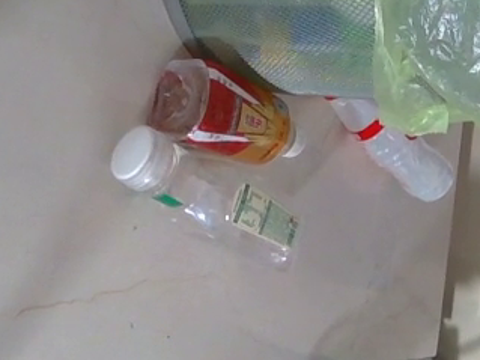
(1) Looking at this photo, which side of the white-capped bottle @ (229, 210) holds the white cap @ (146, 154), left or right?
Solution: left
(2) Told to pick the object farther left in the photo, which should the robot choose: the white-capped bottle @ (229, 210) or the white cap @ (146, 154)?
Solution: the white cap
